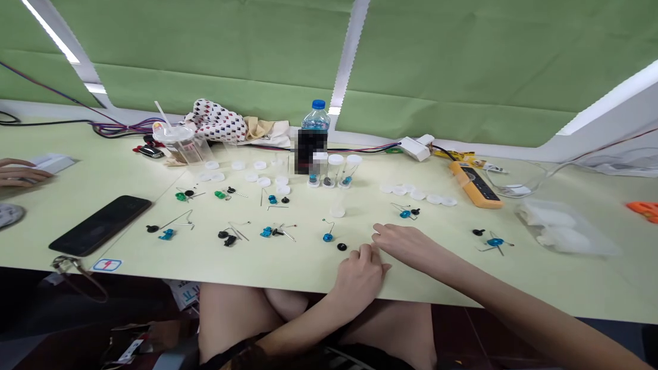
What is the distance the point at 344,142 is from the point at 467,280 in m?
0.549

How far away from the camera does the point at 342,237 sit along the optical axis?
408 mm

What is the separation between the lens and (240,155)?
1.841 ft

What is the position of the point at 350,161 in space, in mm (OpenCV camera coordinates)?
(46, -73, 441)

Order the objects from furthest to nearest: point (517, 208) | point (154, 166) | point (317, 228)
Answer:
point (517, 208) → point (154, 166) → point (317, 228)

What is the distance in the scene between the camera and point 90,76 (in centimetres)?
51.4

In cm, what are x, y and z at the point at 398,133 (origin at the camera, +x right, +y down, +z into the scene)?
(22.3, -22.3, 65.0)

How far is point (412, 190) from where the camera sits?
1.817 ft

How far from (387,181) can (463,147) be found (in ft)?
1.363

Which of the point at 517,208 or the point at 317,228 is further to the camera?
the point at 517,208

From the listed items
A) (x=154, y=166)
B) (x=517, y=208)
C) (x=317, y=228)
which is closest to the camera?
(x=317, y=228)

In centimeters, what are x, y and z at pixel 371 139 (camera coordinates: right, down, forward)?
(14.1, -20.6, 66.8)

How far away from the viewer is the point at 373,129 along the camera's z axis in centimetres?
63.7

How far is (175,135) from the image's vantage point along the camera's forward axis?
45.0cm

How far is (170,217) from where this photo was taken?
37.9 centimetres

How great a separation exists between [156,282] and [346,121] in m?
1.184

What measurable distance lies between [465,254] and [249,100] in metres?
0.768

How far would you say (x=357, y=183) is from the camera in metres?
0.548

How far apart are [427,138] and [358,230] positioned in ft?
1.507

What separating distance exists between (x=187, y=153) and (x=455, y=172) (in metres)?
0.802

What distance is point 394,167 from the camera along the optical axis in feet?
2.071

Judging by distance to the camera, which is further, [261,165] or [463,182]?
[463,182]
